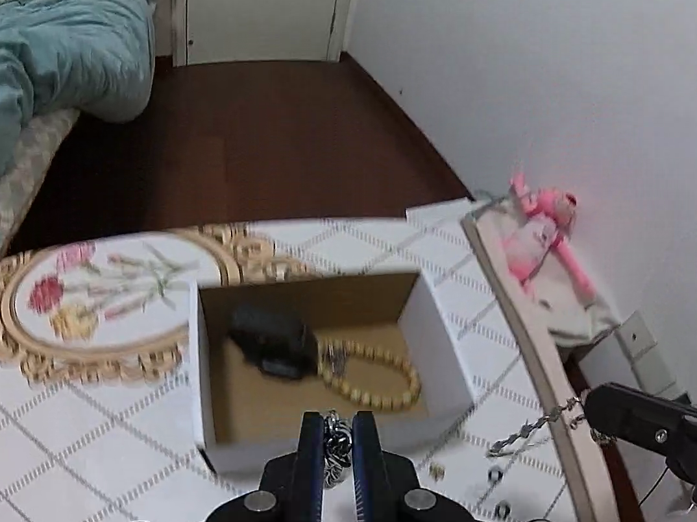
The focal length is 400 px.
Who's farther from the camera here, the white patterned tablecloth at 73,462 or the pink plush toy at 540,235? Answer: My answer is the pink plush toy.
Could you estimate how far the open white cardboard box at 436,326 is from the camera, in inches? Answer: Its depth is about 11.6 in.
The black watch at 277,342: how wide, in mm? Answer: I'd say 68 mm.
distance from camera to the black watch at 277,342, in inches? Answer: Depth: 11.1 in.
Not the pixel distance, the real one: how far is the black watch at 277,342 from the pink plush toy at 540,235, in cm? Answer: Around 70.9 cm.
